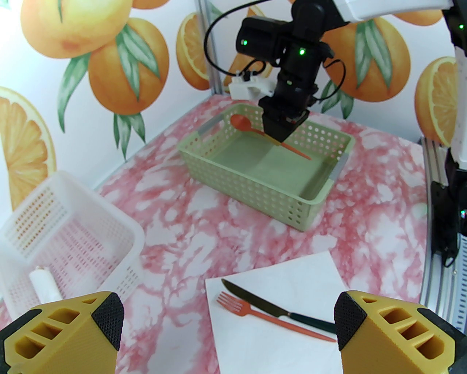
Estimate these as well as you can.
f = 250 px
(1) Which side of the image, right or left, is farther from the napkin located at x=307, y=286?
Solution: left
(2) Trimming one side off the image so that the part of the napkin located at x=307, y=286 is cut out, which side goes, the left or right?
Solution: right
